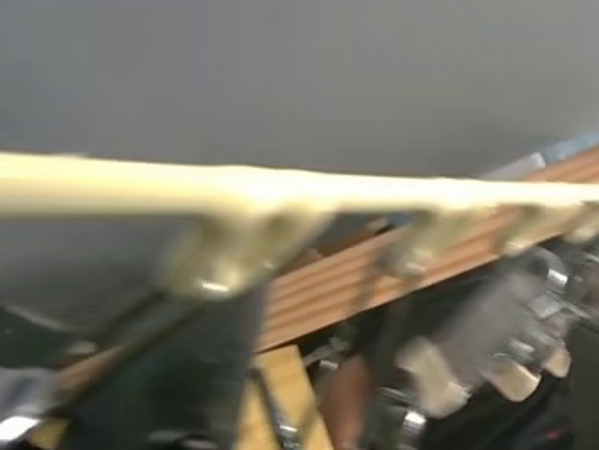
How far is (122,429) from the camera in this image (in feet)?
0.235

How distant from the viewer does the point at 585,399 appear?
0.301ft

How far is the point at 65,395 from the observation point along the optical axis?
0.291m

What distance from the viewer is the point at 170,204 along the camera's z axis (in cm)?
8.3

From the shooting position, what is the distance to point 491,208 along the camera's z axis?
120 mm

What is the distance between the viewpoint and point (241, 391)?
0.081 m

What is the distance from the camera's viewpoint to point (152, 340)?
0.085 metres

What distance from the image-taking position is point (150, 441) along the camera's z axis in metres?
0.071

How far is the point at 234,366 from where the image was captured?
0.083 meters
